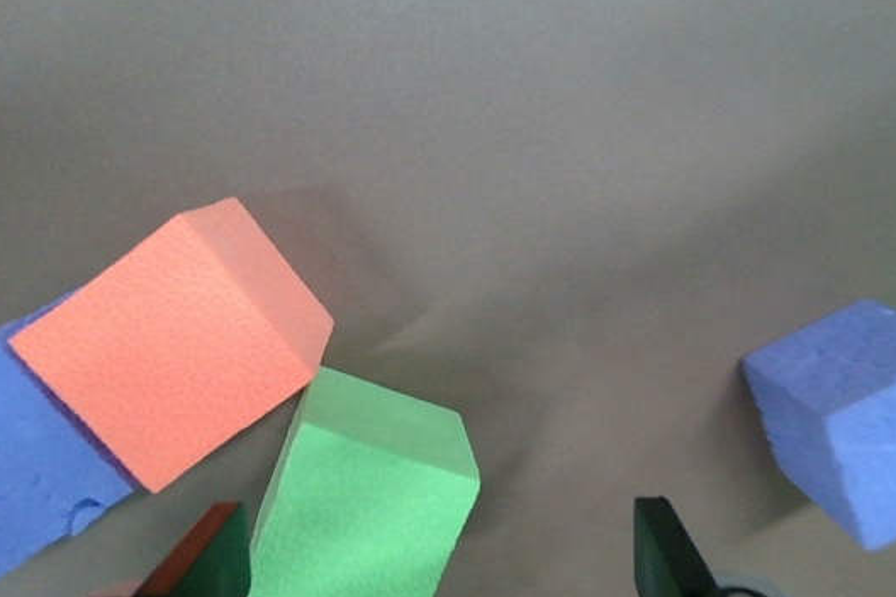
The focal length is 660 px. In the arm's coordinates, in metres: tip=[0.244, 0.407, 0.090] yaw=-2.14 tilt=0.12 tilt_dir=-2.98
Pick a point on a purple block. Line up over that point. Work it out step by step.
Purple block: at (7, 458)
Spot straight below the gripper: (435, 369)
Error right in the picture ≈ -0.121 m
Error up in the picture ≈ 0.002 m
Picture right, in the arm's axes = (cos(yaw), sin(yaw)) = (cos(-2.14), sin(-2.14)) = (-0.539, -0.842)
Picture up, in the arm's axes = (-sin(yaw), cos(yaw)) = (0.842, -0.539)
Move = error right · picture right + error up · picture up = -0.121 · (-0.539, -0.842) + 0.002 · (0.842, -0.539) = (0.067, 0.101) m
New position = tip + move = (0.244, 0.407) + (0.067, 0.101) = (0.311, 0.508) m
Distance to move = √(0.067² + 0.101²) = 0.121 m
Lined up before moving (within 0.02 m)? 0.121 ≥ 0.02, so no
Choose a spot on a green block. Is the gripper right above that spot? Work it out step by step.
Green block: at (365, 509)
Spot straight below the gripper: (435, 369)
Error right in the picture ≈ -0.023 m
Error up in the picture ≈ -0.022 m
Picture right, in the arm's axes = (cos(yaw), sin(yaw)) = (cos(-2.14), sin(-2.14)) = (-0.539, -0.842)
Picture up, in the arm's axes = (-sin(yaw), cos(yaw)) = (0.842, -0.539)
Move = error right · picture right + error up · picture up = -0.023 · (-0.539, -0.842) + (-0.022) · (0.842, -0.539) = (-0.006, 0.031) m
New position = tip + move = (0.244, 0.407) + (-0.006, 0.031) = (0.238, 0.438) m
Distance to move = √((-0.006)² + 0.031²) = 0.032 m
Lined up (within 0.02 m)? 0.032 ≥ 0.02, so no
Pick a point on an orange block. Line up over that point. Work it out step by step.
Orange block: at (168, 340)
Spot straight below the gripper: (435, 369)
Error right in the picture ≈ -0.074 m
Error up in the picture ≈ 0.036 m
Picture right, in the arm's axes = (cos(yaw), sin(yaw)) = (cos(-2.14), sin(-2.14)) = (-0.539, -0.842)
Picture up, in the arm's axes = (-sin(yaw), cos(yaw)) = (0.842, -0.539)
Move = error right · picture right + error up · picture up = -0.074 · (-0.539, -0.842) + 0.036 · (0.842, -0.539) = (0.070, 0.043) m
New position = tip + move = (0.244, 0.407) + (0.070, 0.043) = (0.314, 0.450) m
Distance to move = √(0.070² + 0.043²) = 0.082 m
Lined up before moving (within 0.02 m)? 0.082 ≥ 0.02, so no
